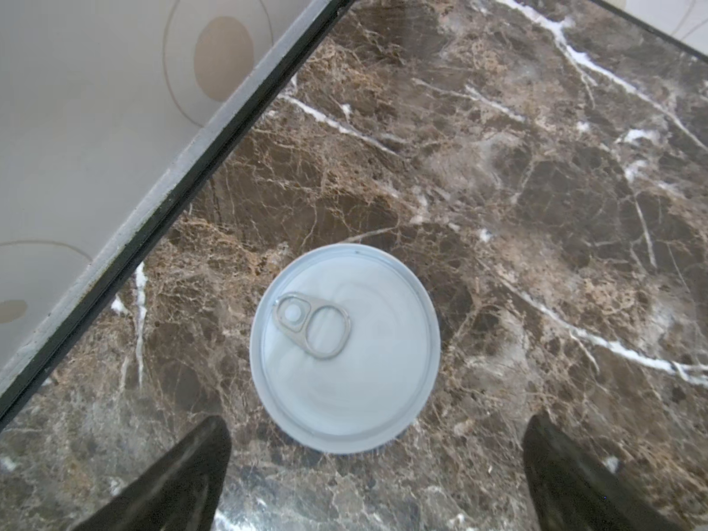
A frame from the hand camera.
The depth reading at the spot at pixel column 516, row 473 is 15.8 centimetres.
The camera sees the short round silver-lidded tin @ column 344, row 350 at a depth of 11.9 centimetres.
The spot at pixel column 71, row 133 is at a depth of 18.8 centimetres.
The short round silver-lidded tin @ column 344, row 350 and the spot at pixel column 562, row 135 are 20.3 centimetres apart.
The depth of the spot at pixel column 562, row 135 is 19.6 centimetres.
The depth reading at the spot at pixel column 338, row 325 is 12.1 centimetres.
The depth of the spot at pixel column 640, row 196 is 18.3 centimetres.
